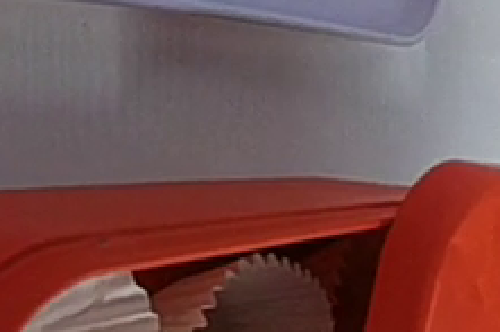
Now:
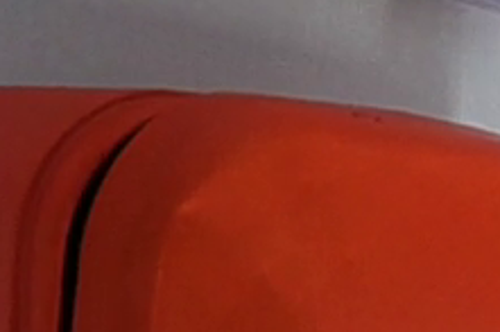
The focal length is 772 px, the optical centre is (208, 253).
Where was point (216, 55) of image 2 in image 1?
[105, 148]
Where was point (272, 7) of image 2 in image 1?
[160, 82]
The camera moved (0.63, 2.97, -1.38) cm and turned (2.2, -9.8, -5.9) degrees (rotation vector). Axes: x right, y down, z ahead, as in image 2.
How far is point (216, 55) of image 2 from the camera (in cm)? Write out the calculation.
Same point in image 1: (105, 148)
Lens distortion: too large to triangulate
Estimated depth ≈ 17.6 cm
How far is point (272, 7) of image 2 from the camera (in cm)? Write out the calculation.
Same point in image 1: (160, 82)
Lens distortion: too large to triangulate
Estimated depth ≈ 18.5 cm
